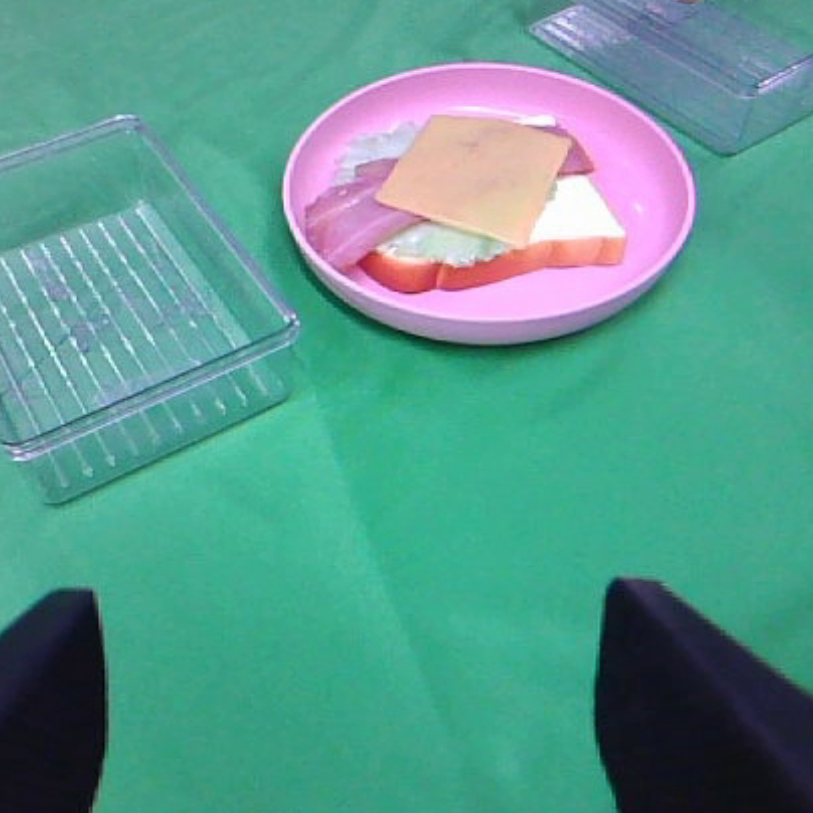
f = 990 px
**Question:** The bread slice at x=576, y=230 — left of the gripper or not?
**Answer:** No.

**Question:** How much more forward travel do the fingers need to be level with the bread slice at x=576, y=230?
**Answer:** 0.393 m.

